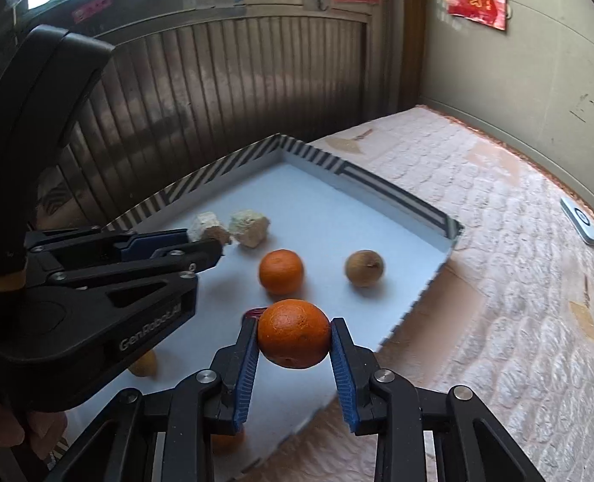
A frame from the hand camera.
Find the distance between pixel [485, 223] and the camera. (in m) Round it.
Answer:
0.24 m
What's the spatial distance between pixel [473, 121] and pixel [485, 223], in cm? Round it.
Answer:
53 cm
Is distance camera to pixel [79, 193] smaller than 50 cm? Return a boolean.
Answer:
true
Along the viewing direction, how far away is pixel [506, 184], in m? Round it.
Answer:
0.29 m
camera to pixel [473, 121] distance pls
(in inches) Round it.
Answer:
22 in
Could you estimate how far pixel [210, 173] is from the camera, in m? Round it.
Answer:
0.25 m
